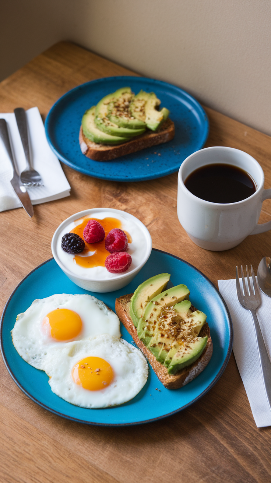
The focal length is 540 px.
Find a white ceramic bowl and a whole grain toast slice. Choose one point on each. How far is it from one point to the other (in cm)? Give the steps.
White ceramic bowl: at (101, 272), depth ≈ 61.7 cm
Whole grain toast slice: at (150, 357), depth ≈ 58.7 cm
Gap across the image ≈ 10.6 cm
Depth gap = 61.7 - 58.7 = 3.0 cm
Distance = √(gap across the image² + depth gap²) = √(10.6² + 3.0²) = 11.0 cm
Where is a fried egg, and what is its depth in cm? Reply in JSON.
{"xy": [60, 324], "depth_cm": 60.2}
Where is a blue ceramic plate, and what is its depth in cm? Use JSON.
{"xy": [139, 159], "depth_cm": 79.7}
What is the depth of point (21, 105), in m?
0.886
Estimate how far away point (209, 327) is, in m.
0.609
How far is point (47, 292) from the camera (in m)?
0.642
